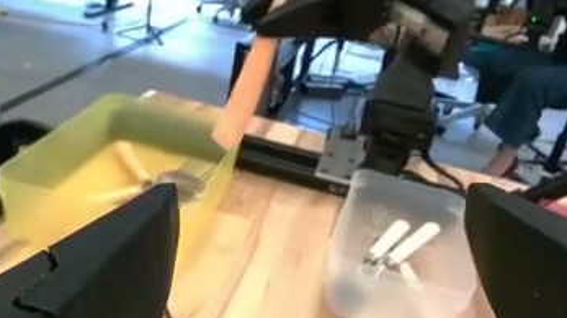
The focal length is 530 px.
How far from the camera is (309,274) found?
21.09 inches

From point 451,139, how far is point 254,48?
9.858ft

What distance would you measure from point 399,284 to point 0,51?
11.261ft

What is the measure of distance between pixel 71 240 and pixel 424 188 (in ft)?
1.839

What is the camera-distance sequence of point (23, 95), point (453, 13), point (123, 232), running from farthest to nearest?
point (23, 95), point (453, 13), point (123, 232)

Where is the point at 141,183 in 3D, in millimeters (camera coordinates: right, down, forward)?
(-159, 27, 595)

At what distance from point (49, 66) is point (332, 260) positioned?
313.2 centimetres

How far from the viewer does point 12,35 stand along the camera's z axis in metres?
3.499

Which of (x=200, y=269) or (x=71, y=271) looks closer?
(x=71, y=271)

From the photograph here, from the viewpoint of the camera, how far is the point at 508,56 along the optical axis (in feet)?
7.522

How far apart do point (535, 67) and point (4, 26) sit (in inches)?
133.92

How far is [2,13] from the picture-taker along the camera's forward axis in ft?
12.745

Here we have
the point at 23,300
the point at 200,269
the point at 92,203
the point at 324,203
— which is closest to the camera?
the point at 23,300

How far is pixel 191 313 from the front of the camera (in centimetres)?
45.9

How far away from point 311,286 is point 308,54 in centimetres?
270.1

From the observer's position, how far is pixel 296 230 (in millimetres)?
599

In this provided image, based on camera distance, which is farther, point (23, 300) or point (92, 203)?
point (92, 203)

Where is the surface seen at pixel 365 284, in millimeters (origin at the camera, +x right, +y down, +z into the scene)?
(70, 108, 468)

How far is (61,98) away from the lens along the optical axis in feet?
9.148

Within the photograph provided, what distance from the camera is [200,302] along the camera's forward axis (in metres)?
0.473

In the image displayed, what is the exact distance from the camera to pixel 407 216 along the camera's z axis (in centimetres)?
61.9

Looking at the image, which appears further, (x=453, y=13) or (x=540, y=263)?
(x=453, y=13)

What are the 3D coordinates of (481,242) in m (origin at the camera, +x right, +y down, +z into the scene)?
(0.037, 0.016, 0.102)
